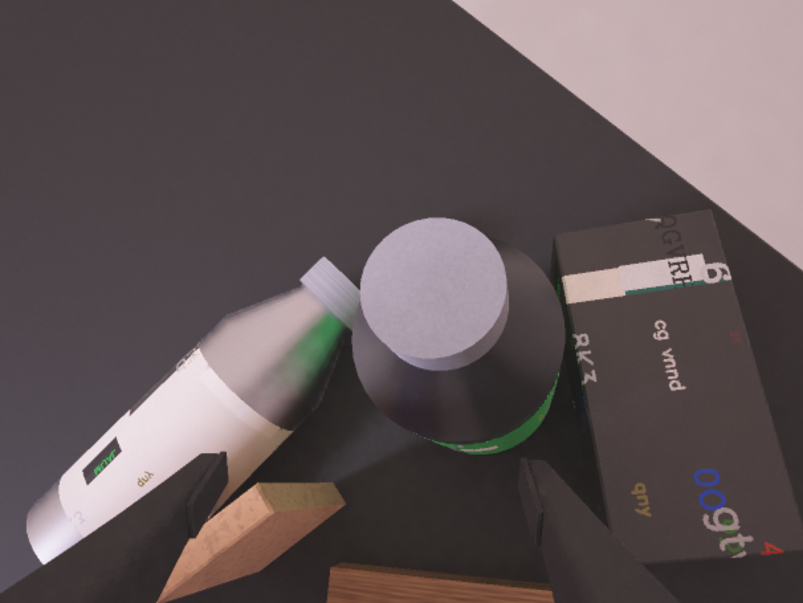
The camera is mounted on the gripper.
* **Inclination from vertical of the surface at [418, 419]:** 32°
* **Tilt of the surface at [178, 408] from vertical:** 89°
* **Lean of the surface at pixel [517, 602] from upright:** 90°
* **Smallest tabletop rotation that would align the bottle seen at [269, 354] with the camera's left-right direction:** 44°
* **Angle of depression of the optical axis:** 68°
